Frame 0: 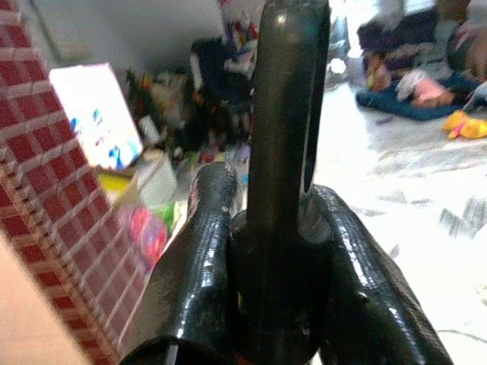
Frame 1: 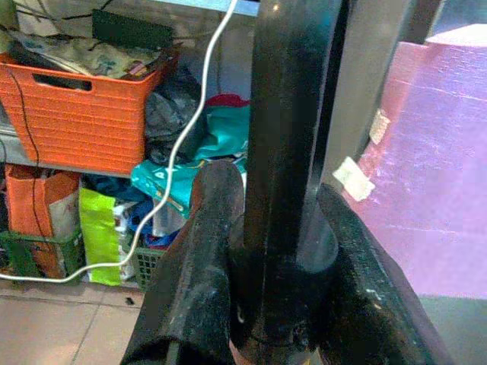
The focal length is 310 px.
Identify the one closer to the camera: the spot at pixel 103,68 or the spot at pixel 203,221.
the spot at pixel 203,221
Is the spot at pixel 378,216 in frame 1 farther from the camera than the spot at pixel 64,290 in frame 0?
no
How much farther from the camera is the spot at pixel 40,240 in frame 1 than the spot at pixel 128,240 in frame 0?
12.1 cm
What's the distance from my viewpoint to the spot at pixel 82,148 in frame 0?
55.2 cm
